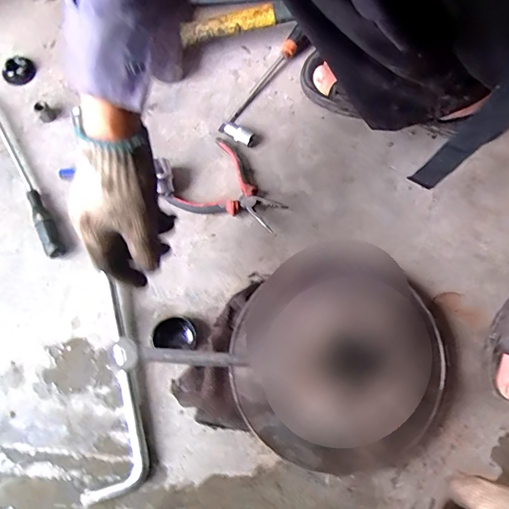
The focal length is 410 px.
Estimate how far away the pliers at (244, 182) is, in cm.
55.4
